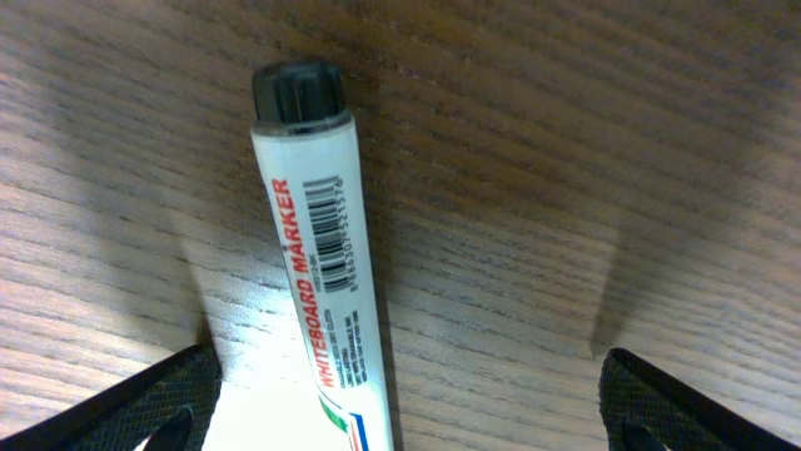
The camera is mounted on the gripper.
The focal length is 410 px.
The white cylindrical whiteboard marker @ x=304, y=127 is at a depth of two inches.
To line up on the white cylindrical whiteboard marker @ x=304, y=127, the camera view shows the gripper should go up.
